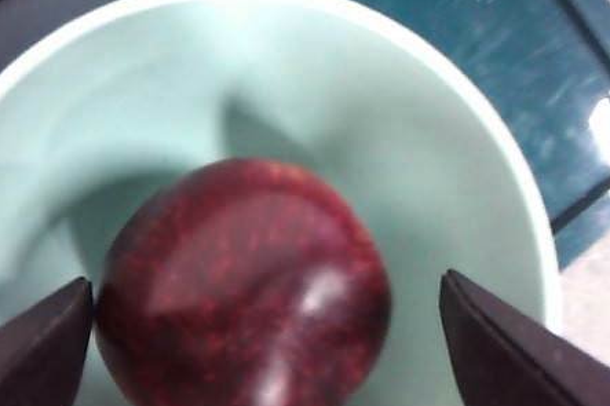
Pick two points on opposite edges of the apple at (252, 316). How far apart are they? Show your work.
True size ≈ 5.4 cm
Endpoints: (142, 207), (341, 405)
Size in the image = √((341 − 142)² + (405 − 207)²) = 281 px
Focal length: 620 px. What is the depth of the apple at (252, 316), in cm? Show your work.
Distance = focal length × true size / size in the image = 620 × 5.4 / 281 = 11.9 cm
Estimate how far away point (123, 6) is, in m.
0.117
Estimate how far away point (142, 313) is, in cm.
11.3
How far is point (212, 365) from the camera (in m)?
0.109
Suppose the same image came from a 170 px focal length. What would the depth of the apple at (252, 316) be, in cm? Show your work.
Distance = focal length × true size / size in the image = 170 × 5.4 / 281 = 3.3 cm
